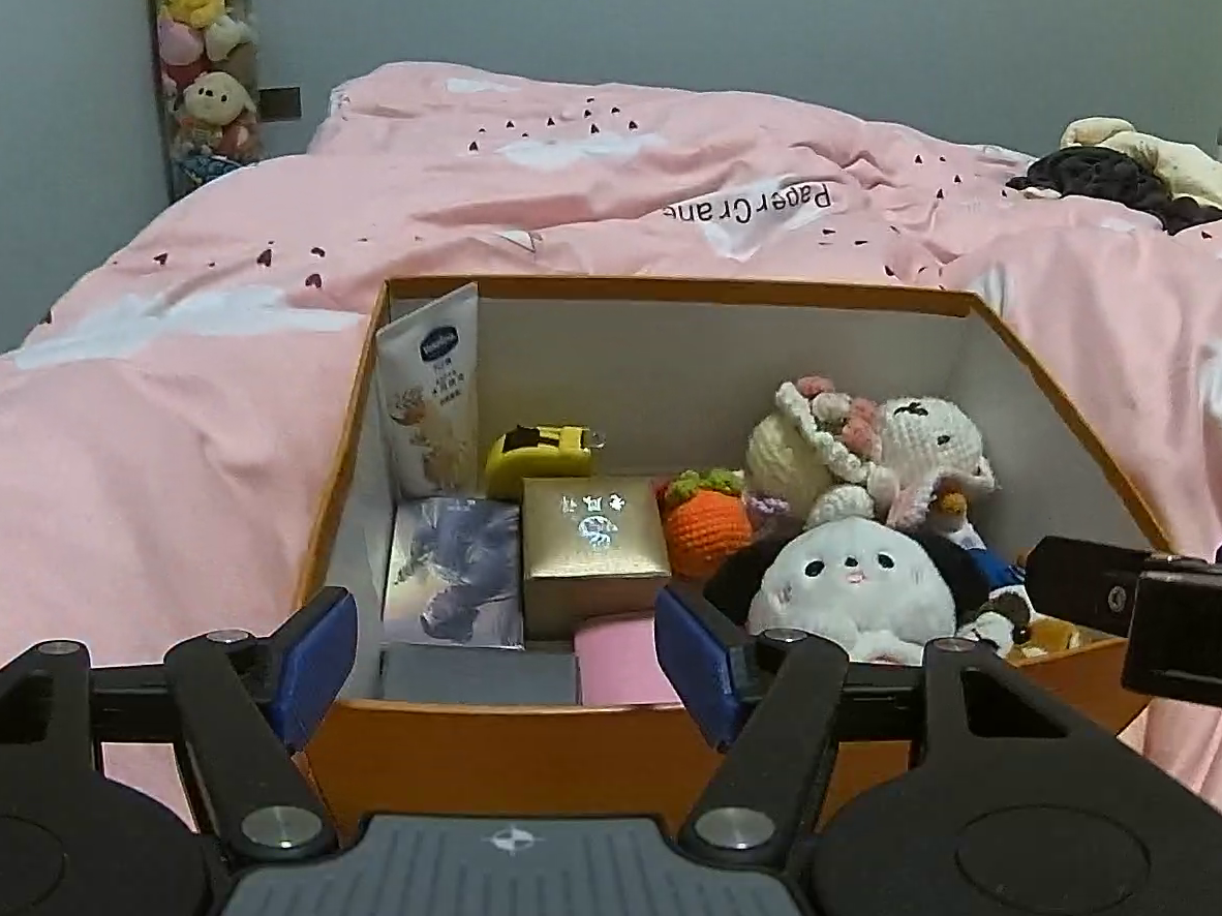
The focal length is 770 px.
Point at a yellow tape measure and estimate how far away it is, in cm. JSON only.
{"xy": [544, 453], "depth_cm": 34.7}
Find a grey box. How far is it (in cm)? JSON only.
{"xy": [477, 675], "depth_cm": 27.1}
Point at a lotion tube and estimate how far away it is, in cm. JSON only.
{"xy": [432, 391], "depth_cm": 33.8}
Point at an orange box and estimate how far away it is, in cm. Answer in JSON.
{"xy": [508, 747], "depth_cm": 17.6}
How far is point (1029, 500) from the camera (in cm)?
30.0
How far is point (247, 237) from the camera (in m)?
0.597
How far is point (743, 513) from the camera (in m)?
0.340
